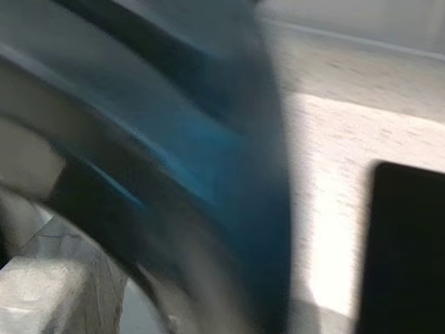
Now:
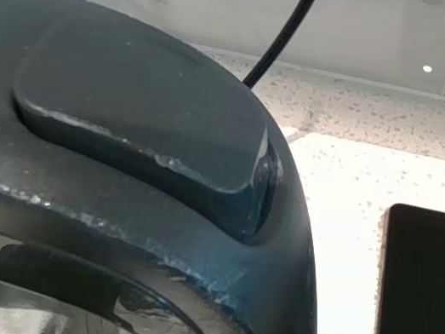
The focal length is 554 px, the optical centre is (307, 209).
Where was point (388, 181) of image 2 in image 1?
[370, 140]
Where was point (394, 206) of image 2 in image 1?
[377, 164]
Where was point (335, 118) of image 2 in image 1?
[315, 77]
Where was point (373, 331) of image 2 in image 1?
[356, 287]
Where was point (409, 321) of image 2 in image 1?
[393, 277]
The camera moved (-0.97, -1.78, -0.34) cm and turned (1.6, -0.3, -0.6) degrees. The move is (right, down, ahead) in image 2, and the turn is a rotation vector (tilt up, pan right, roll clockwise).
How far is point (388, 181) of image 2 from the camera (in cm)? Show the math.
Same point in image 1: (370, 140)
Lens distortion: small
With the camera's turn undone = (370, 140) rotated by (-1.6, 0.3, 0.6) degrees = (373, 156)
Shift in y = 156 − 181 = -25 px
Pixels from centre = 156 − 209 = -53 px
Depth = (focal length × move down − pixels from centre × move ahead) / shift = (554 × (-1.78) − (-53) × (-0.34)) / (-25) = (-986.12 − 18.02) / (-25) = -1004.14 / (-25) = 40.2 cm
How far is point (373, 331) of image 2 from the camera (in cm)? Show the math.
Same point in image 1: (356, 287)
Lens distortion: small
With the camera's turn undone = (356, 287) rotated by (-1.6, 0.3, 0.6) degrees = (358, 303)
Shift in y = 303 − 331 = -28 px
Pixels from centre = 303 − 209 = 94 px
Depth = (focal length × move down − pixels from centre × move ahead) / shift = (554 × (-1.78) − 94 × (-0.34)) / (-28) = (-986.12 − (-31.96)) / (-28) = -954.16 / (-28) = 34.1 cm
